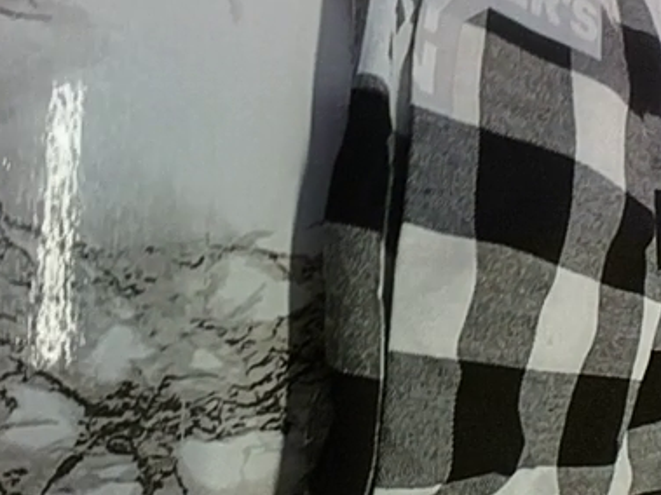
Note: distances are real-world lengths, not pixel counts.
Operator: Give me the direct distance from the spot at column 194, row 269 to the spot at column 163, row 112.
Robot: 0.039 m
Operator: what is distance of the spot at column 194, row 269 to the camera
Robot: 0.141 m
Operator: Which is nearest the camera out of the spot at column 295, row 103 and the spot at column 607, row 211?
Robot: the spot at column 295, row 103
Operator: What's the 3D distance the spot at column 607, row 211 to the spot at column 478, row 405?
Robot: 0.089 m
